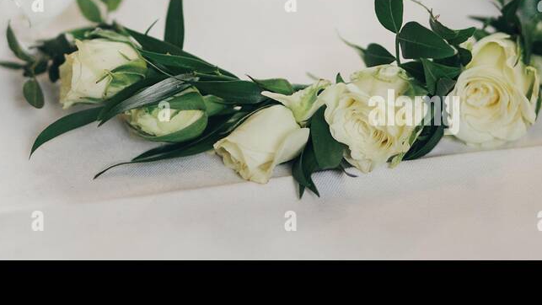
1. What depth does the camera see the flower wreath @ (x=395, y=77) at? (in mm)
447
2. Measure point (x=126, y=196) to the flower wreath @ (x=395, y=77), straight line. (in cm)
8.4
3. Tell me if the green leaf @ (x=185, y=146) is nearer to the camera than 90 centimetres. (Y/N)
Y.
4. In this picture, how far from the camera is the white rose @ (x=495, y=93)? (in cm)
44.9
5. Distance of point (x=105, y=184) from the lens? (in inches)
17.7
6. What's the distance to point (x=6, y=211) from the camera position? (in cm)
44.4
